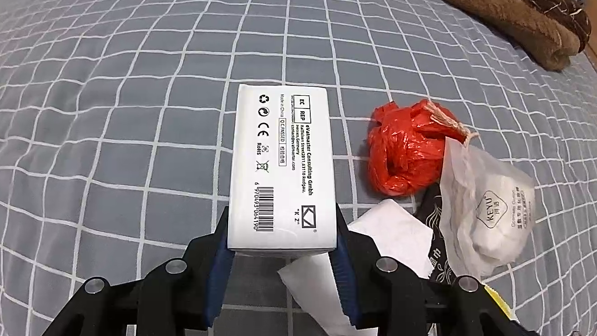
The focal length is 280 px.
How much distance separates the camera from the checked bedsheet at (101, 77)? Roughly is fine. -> Approximately 23 cm
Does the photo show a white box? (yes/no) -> Yes
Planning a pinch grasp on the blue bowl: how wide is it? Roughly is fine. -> The camera can't see the blue bowl from here.
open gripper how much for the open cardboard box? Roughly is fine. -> I can't answer that: there isn't an open cardboard box in the photo.
